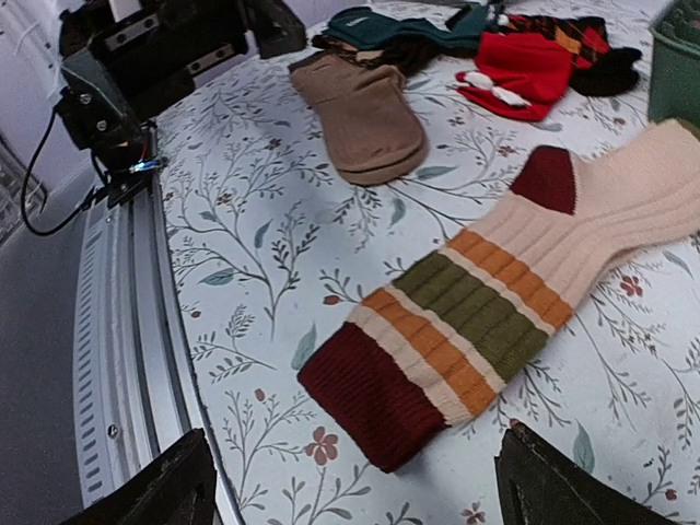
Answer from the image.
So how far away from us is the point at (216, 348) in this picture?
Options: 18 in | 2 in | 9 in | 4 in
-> 9 in
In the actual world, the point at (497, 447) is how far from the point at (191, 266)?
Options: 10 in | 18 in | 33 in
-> 10 in
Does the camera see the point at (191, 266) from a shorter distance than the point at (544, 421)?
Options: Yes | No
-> No
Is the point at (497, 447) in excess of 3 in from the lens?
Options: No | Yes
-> Yes
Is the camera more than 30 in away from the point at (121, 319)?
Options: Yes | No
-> No
